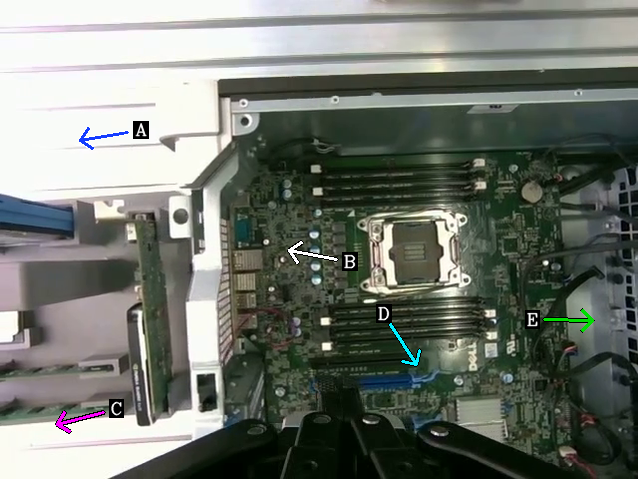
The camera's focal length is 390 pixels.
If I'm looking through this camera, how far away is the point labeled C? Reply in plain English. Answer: It's 36.7 cm away.
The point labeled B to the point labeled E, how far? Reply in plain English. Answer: Close to 30.2 cm.
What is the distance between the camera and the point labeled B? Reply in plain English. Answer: Estimated at 36.0 cm.
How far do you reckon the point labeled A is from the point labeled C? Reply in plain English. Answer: approx 27.2 cm
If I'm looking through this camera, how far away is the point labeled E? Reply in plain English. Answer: Somewhere near 37.9 cm.
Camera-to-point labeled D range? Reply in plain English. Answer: About 36.2 cm from the camera.
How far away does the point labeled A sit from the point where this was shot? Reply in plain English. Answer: Somewhere near 37.8 cm.
